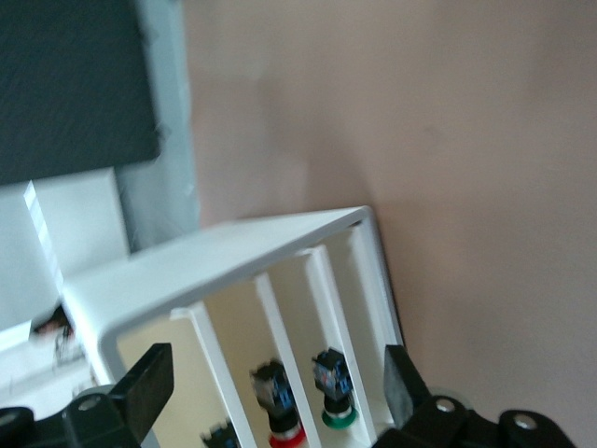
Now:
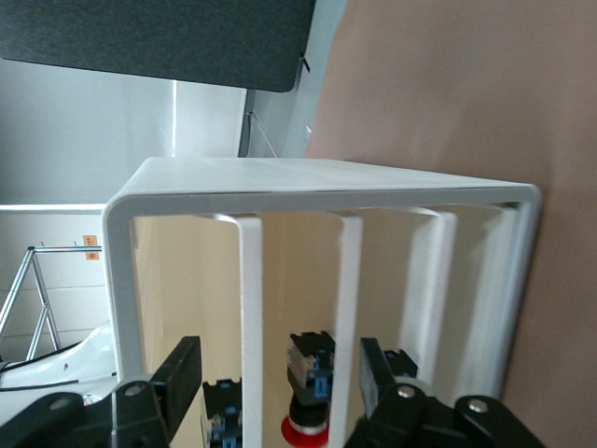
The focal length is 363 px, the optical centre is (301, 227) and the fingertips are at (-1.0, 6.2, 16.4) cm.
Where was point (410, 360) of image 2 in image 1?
[337, 351]
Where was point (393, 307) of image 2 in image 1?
[313, 320]
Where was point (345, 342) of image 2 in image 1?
[289, 358]
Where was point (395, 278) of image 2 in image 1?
[305, 300]
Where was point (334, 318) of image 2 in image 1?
[275, 346]
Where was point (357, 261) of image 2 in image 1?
[275, 301]
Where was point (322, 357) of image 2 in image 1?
[277, 375]
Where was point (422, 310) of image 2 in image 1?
[330, 314]
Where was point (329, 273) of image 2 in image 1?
[260, 316]
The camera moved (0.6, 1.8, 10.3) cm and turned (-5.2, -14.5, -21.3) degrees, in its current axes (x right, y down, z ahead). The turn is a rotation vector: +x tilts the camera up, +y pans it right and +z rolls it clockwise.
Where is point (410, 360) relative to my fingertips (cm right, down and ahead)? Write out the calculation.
Same point in image 1: (337, 351)
Lens distortion: small
Without the rotation = (337, 351) rotated by (5.2, 14.5, 21.3) degrees = (386, 342)
Shift in x = 386 - 410 = -24 px
Pixels from centre = 386 - 301 = 85 px
Depth = (focal length × move right - pixels from centre × move ahead) / shift = (363 × 0.6 - 85 × 10.3) / (-24) = (217.8 - 875.5) / (-24) = -657.7 / (-24) = 27.4 cm
Right of the camera = (x - centre x) × depth / focal length = (410 - 301) × 27.4 / 363 = 8.2 cm
Down from the camera = (y - centre y) × depth / focal length = (360 - 227) × 27.4 / 363 = 10.0 cm
From the fingertips = (right, down, depth) - fingertips = (8.2, 10.0, 27.4) - (-1.0, 6.2, 16.4) = (9.2, 3.8, 11.0) cm
Between the fingers? no
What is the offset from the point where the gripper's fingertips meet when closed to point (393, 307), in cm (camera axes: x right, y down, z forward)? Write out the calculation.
Same point in image 1: (313, 320)
Lens distortion: small
Without the rotation = (313, 320) rotated by (5.2, 14.5, 21.3) degrees = (375, 303)
Shift in x = 375 - 393 = -18 px
Pixels from centre = 375 - 301 = 74 px
Depth = (focal length × move right - pixels from centre × move ahead) / shift = (363 × 0.6 - 74 × 10.3) / (-18) = (217.8 - 762.2) / (-18) = -544.4 / (-18) = 30.2 cm
Right of the camera = (x - centre x) × depth / focal length = (393 - 301) × 30.2 / 363 = 7.7 cm
Down from the camera = (y - centre y) × depth / focal length = (307 - 227) × 30.2 / 363 = 6.7 cm
From the fingertips = (right, down, depth) - fingertips = (7.7, 6.7, 30.2) - (-1.0, 6.2, 16.4) = (8.7, 0.5, 13.8) cm
Between the fingers? no
